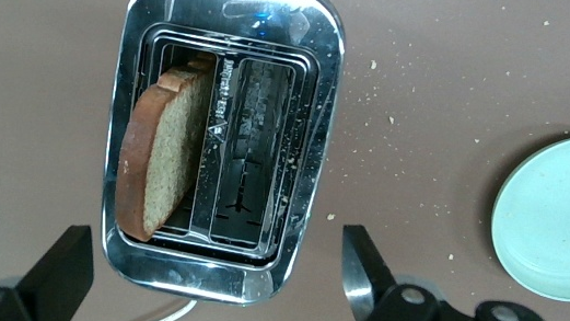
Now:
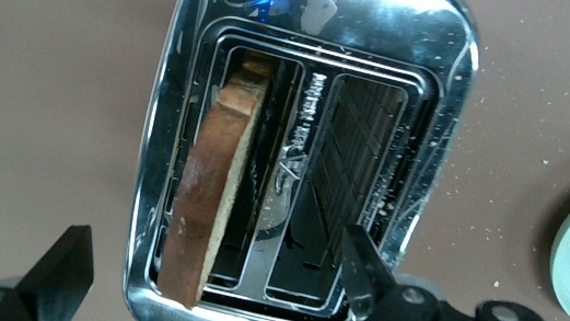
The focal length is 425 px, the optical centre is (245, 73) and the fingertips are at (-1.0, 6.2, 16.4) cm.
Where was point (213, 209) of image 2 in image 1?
[147, 153]
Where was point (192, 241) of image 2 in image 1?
[133, 177]
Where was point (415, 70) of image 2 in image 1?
[299, 53]
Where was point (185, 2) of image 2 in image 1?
[129, 15]
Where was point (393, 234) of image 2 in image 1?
[300, 182]
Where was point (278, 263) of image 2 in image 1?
[223, 218]
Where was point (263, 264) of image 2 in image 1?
[205, 214]
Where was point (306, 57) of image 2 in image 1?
[219, 48]
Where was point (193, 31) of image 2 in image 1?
[136, 35]
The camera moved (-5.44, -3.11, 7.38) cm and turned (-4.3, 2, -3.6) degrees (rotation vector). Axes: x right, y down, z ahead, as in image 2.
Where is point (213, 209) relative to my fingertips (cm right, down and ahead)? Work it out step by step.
Same point in image 1: (147, 153)
Lens distortion: small
Without the rotation = (147, 153) rotated by (4.3, -2, 3.6) degrees = (129, 114)
Shift in y = 114 - 209 = -95 px
Pixels from centre = 114 - 73 = 41 px
Depth = (focal length × move down - pixels from centre × move ahead) / shift = (425 × (-3.11) - 41 × 7.38) / (-95) = (-1321.75 - 302.58) / (-95) = -1624.33 / (-95) = 17.1 cm
Right of the camera = (x - centre x) × depth / focal length = (213 - 245) × 17.1 / 425 = -1.3 cm
Down from the camera = (y - centre y) × depth / focal length = (209 - 73) × 17.1 / 425 = 5.5 cm
Offset = (right, down, depth) - fingertips = (-1.3, 5.5, 17.1) - (-1.0, 6.2, 16.4) = (-0.3, -0.7, 0.7) cm
Between the fingers? maybe
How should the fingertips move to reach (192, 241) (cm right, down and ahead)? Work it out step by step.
Same point in image 1: (133, 177)
Lens distortion: small
Without the rotation = (133, 177) rotated by (4.3, -2, 3.6) degrees = (113, 137)
Shift in y = 137 - 241 = -104 px
Pixels from centre = 137 - 73 = 64 px
Depth = (focal length × move down - pixels from centre × move ahead) / shift = (425 × (-3.11) - 64 × 7.38) / (-104) = (-1321.75 - 472.32) / (-104) = -1794.07 / (-104) = 17.3 cm
Right of the camera = (x - centre x) × depth / focal length = (192 - 245) × 17.3 / 425 = -2.2 cm
Down from the camera = (y - centre y) × depth / focal length = (241 - 73) × 17.3 / 425 = 6.8 cm
Offset = (right, down, depth) - fingertips = (-2.2, 6.8, 17.3) - (-1.0, 6.2, 16.4) = (-1.2, 0.6, 0.9) cm
Between the fingers? maybe
